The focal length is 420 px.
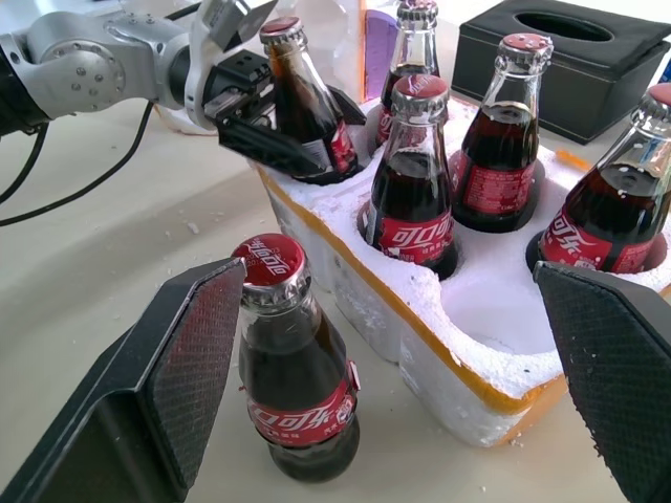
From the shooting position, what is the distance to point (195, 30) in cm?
26.0

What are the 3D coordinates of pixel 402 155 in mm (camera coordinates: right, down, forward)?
(37, -49, 212)

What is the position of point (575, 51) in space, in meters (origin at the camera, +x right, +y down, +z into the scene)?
(0.261, -0.214, 0.436)

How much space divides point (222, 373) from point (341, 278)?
186 millimetres

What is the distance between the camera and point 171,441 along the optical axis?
6.2 cm

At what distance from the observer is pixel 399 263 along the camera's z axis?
226 millimetres

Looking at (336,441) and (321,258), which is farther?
(321,258)

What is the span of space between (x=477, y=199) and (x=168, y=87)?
0.767 ft

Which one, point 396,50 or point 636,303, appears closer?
point 636,303

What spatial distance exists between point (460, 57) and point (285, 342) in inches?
19.86

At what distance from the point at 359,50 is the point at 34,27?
0.296 m

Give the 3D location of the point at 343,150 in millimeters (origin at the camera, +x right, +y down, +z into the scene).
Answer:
(9, -69, 281)

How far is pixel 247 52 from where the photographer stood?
0.932ft

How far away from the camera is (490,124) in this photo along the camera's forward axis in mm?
243

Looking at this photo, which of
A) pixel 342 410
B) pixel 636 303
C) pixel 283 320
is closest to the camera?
pixel 636 303

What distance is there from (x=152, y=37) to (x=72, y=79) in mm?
61

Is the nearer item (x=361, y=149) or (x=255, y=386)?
(x=255, y=386)

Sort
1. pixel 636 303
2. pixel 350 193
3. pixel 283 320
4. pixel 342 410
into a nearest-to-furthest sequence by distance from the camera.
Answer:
pixel 636 303, pixel 283 320, pixel 342 410, pixel 350 193

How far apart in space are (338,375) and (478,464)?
0.407 feet

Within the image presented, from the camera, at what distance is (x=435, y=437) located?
252 millimetres

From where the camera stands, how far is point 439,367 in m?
0.206

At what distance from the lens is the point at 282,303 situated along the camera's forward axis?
0.147 meters

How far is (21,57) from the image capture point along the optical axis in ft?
0.880
